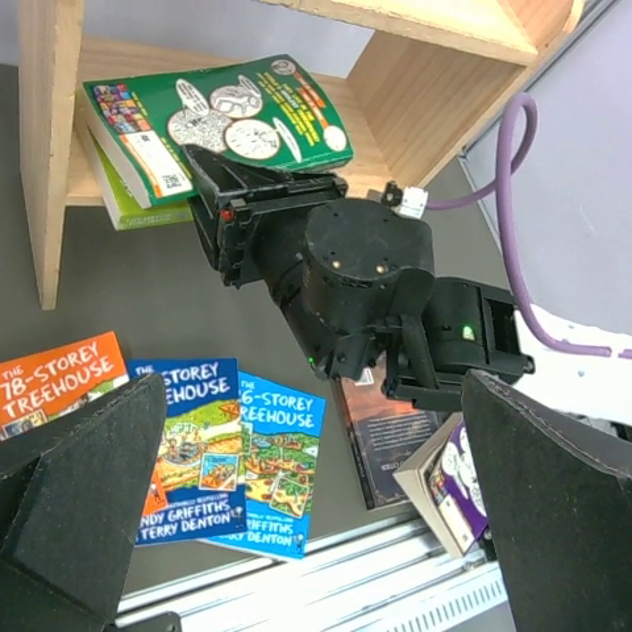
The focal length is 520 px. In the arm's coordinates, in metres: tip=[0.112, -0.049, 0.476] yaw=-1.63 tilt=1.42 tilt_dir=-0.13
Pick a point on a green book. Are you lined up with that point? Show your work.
Green book: pixel (260, 112)
Where the gripper would land if lowered vertically: (115, 548)
Offset right in the image ≈ 0.022 m
Offset up in the image ≈ 0.313 m
Image right, in the arm's axes = (cos(yaw), sin(yaw)) = (cos(-1.63), sin(-1.63)) = (-0.059, -0.998)
Image up, in the arm's axes = (-sin(yaw), cos(yaw)) = (0.998, -0.059)
Move = offset right · image right + offset up · image up = 0.022 · (-0.059, -0.998) + 0.313 · (0.998, -0.059) = (0.311, -0.040) m
Target = tip + move = (0.112, -0.049) + (0.311, -0.040) = (0.423, -0.089) m
Distance to move = √(0.311² + (-0.040)²) = 0.314 m
Lined up (within 0.02 m)? 0.314 ≥ 0.02, so no
